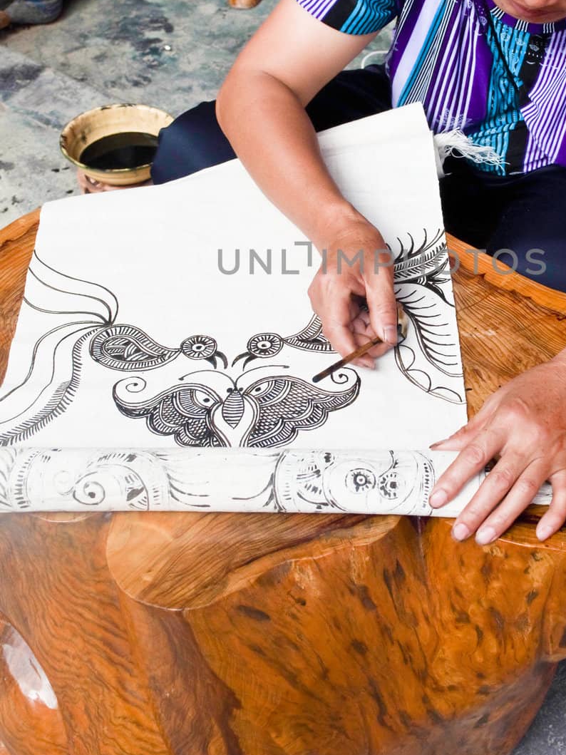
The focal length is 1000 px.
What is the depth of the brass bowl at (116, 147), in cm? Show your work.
Edge pixels: (59, 146), (157, 146)
True size: about 21.3 cm
Apparent size = 157 - 59 = 98 px
Depth = focal length * true size / apparent size = 1000 * 21.3 / 98 = 217.3 cm
